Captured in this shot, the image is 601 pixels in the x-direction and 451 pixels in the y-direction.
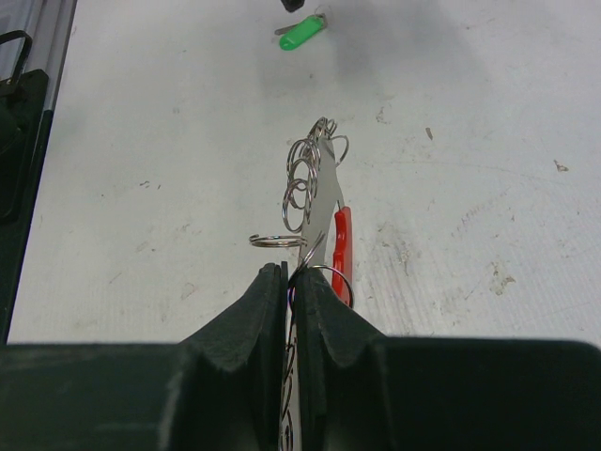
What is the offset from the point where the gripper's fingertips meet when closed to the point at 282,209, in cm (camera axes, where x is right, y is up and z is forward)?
(-1.0, 3.0, 15.5)

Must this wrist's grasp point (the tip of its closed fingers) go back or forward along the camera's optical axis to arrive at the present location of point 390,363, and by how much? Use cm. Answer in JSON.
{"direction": "back", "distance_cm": 11.3}

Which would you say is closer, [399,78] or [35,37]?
[399,78]

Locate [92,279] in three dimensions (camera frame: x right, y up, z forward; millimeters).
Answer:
(-160, -42, 312)

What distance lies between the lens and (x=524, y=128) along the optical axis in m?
0.298

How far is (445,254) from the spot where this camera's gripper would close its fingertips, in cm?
15.1

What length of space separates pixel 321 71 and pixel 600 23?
0.759 ft

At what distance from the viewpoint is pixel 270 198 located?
31.4 centimetres

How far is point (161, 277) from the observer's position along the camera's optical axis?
0.985 ft

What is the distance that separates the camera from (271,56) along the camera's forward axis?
39.5 centimetres

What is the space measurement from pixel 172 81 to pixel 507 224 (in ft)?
1.092

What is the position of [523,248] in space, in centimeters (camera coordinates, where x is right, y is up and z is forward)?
(14.1, -1.5, 25.6)

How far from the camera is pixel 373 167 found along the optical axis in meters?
0.309

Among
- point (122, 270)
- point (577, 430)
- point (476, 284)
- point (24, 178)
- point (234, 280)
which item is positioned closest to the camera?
point (577, 430)

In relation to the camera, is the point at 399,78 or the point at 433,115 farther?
the point at 399,78

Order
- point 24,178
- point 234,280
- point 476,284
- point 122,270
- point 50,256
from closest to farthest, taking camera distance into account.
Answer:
point 476,284 < point 234,280 < point 122,270 < point 50,256 < point 24,178

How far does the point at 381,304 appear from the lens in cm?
25.7

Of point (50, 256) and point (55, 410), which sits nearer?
point (55, 410)

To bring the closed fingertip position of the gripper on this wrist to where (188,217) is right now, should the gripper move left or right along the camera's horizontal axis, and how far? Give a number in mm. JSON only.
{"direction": "left", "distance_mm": 85}

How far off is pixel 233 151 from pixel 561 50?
27.9cm

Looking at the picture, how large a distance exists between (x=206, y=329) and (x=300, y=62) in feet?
1.130

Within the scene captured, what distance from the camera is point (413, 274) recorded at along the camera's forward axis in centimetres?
26.3

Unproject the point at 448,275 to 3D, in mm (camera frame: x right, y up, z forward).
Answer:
(94, -32, 258)

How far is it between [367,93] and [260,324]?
297 mm

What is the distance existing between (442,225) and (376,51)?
18.6cm

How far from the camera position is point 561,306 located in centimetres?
23.6

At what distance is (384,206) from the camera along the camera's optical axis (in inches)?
11.45
